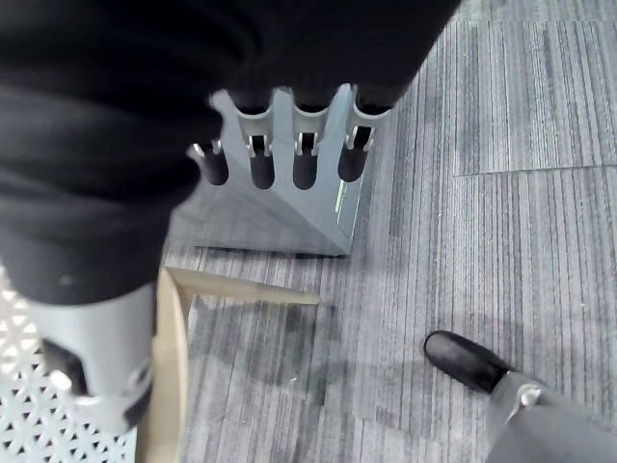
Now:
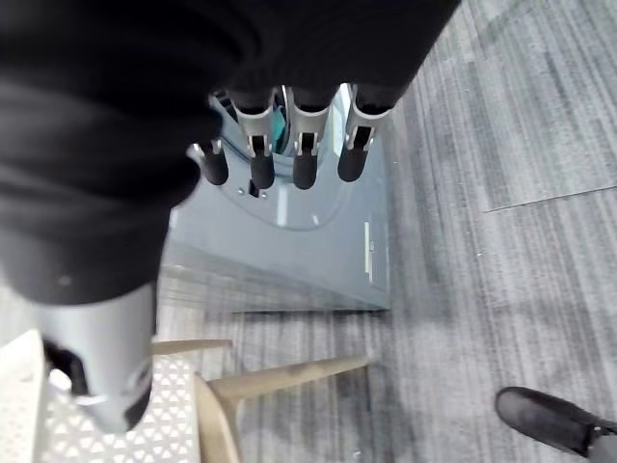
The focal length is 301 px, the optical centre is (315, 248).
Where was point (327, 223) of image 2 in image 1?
hidden
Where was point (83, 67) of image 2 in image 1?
[93, 47]
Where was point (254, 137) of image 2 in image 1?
on the gripper
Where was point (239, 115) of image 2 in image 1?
on the gripper
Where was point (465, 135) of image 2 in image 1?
on the gripper
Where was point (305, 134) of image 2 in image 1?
on the gripper
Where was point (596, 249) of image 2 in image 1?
on the gripper
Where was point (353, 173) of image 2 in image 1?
on the gripper
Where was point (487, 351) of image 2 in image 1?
on the gripper
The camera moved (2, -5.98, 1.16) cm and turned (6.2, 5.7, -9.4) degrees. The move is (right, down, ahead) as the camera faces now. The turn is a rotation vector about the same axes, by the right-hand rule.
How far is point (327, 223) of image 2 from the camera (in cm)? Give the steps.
Match in image 1: hidden, so can't triangulate
Estimated depth: about 43.9 cm
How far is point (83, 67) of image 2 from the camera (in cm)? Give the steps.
Match in image 1: (93, 47)
Lens distortion: small
Without the rotation = (93, 47) rotated by (-6.2, -5.7, 9.4) degrees = (96, 43)
Shift in y = 43 - 67 = -24 px
Pixels from centre = 43 - 248 = -205 px
Depth = (focal length * move down - pixels from centre * move ahead) / shift = (301 * (-5.98) - (-205) * 1.16) / (-24) = (-1799.98 - (-237.8)) / (-24) = -1562.18 / (-24) = 65.1 cm
